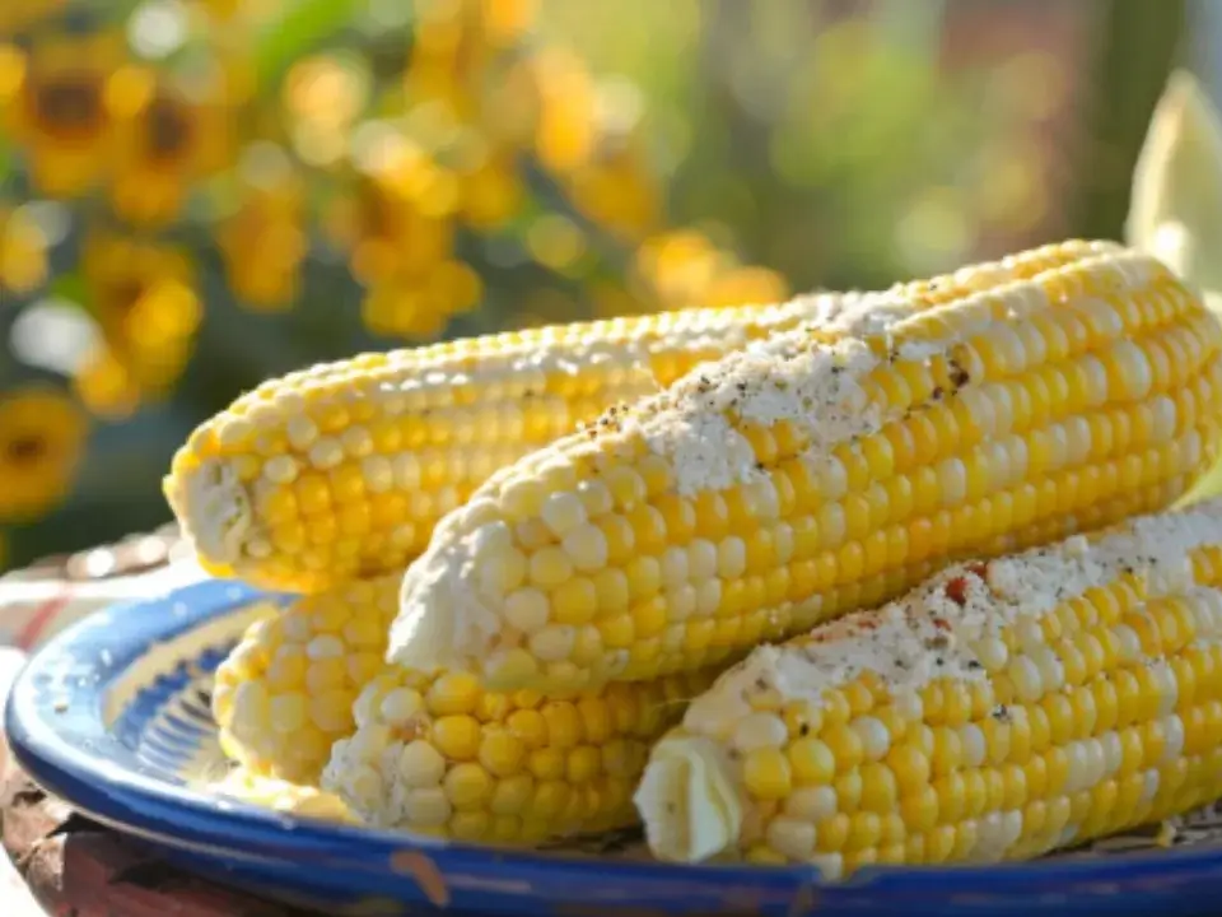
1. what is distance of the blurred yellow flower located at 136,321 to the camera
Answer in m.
~0.966 m
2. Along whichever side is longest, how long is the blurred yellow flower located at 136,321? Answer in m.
~0.058 m
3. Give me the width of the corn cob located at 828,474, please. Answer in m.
~0.049 m
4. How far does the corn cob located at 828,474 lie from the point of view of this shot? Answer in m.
~0.501 m
